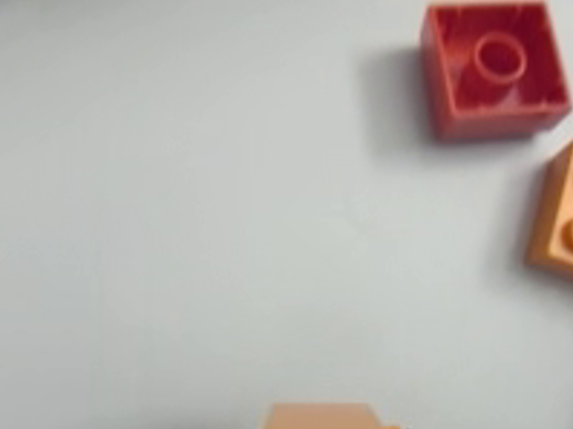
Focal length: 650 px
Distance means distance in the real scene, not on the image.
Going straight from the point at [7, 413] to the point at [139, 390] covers 4.0 centimeters.
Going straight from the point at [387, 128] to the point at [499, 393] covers 7.5 centimeters.
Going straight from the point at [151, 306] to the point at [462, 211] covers 8.4 centimeters.
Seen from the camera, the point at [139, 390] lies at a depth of 16.1 centimeters.
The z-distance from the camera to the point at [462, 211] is 16.5 centimeters.
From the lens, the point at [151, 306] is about 16.6 centimeters away.
